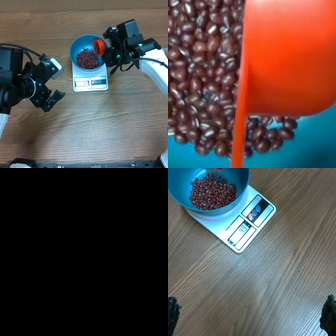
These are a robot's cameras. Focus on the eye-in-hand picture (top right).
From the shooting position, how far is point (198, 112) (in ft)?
0.628

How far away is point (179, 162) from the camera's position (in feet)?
0.605

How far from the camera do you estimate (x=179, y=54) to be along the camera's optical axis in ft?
0.638

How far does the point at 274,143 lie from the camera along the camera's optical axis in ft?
0.584

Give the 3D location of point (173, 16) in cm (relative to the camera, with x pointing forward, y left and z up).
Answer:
(20.0, 4.3, 3.6)

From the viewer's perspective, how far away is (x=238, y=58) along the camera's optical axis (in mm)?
181

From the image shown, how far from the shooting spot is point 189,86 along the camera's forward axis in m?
0.193

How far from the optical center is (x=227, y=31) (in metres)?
0.185

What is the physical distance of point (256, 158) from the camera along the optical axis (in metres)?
0.181

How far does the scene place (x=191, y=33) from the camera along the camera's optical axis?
0.194 meters
